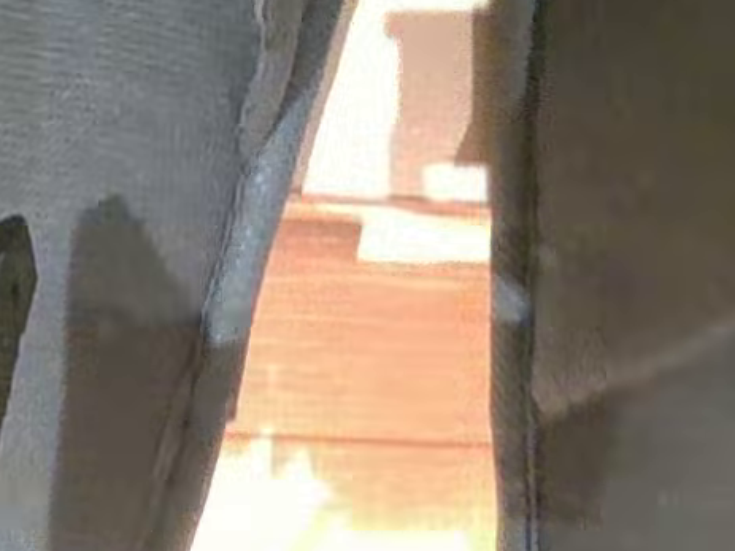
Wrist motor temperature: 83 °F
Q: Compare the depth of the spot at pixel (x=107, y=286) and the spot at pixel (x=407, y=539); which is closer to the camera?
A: the spot at pixel (x=107, y=286)
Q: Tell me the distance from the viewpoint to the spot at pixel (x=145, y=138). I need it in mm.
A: about 138 millimeters
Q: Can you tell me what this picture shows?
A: It is a blurry close-up of two greyish, shadowed shapes at the left and right, with a brightly lit orange-brown surface showing through the gap between them.
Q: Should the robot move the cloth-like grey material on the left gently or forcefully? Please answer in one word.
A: Gently
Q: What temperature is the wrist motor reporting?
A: 83 °F
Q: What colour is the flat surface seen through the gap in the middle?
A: Orange-brown
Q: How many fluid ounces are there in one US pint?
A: There are 16 US fluid ounces in one US pint.
